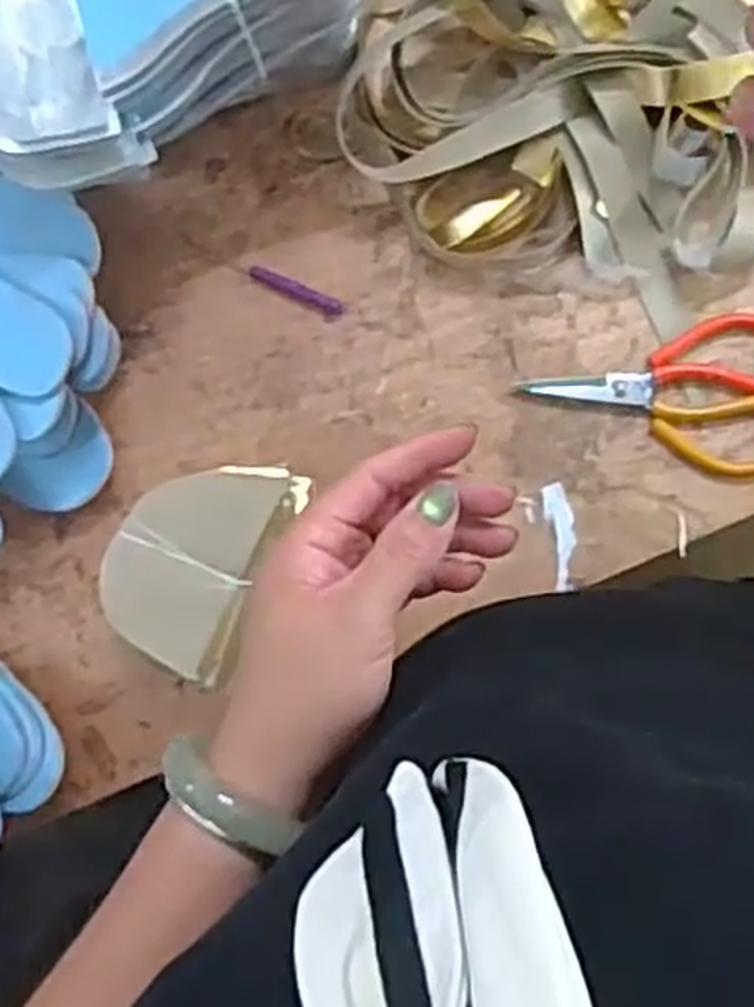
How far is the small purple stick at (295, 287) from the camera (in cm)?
77.6
